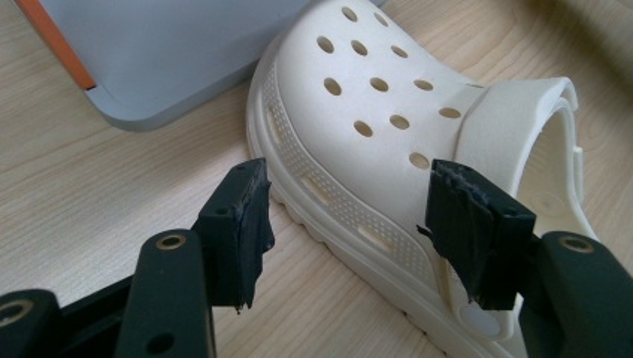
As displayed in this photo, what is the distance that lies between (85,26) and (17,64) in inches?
1.62

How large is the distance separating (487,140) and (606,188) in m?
0.221

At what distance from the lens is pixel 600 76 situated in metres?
0.309

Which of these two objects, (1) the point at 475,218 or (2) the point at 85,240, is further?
(2) the point at 85,240

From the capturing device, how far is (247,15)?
8.55 inches

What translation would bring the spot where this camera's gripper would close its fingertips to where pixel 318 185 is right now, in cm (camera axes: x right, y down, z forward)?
(-0.9, 0.1, 4.3)

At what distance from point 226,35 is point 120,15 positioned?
62 mm

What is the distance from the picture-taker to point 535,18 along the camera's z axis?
1.038 ft

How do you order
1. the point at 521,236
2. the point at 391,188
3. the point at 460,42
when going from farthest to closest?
the point at 460,42 → the point at 391,188 → the point at 521,236

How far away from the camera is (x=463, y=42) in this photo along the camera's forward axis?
0.277m

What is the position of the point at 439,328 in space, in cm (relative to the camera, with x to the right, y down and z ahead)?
(6.0, 7.3, 15.7)

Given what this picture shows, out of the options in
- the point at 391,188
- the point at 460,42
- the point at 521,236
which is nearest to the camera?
the point at 521,236

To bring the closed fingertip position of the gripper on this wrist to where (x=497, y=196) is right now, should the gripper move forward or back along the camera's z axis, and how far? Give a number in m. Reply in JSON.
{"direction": "back", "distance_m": 0.034}

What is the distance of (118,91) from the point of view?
17.6cm

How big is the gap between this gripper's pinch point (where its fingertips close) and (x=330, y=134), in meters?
0.039

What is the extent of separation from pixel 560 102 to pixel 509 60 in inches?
7.49

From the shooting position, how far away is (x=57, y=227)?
155 millimetres

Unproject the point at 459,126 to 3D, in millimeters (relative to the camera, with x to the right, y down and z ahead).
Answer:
(59, -22, 134)

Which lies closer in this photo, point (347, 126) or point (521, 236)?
point (521, 236)

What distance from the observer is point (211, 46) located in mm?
202

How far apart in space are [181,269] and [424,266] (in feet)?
0.362

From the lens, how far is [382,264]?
158mm

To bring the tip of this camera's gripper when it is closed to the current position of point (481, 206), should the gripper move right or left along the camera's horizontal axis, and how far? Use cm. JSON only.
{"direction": "right", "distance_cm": 2.9}

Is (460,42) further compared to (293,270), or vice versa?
(460,42)

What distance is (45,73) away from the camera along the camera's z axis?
17.9cm

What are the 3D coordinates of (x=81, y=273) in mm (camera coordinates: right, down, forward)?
(-110, 44, 150)

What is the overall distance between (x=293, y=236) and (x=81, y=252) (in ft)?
0.339
